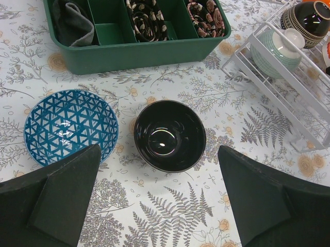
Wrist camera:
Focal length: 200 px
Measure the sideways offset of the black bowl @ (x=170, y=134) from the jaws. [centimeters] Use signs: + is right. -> 1.6
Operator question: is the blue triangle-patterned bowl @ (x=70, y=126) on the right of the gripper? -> no
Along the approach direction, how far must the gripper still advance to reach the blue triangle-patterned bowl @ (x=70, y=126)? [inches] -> 4.6
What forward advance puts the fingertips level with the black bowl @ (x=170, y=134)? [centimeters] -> 12.9
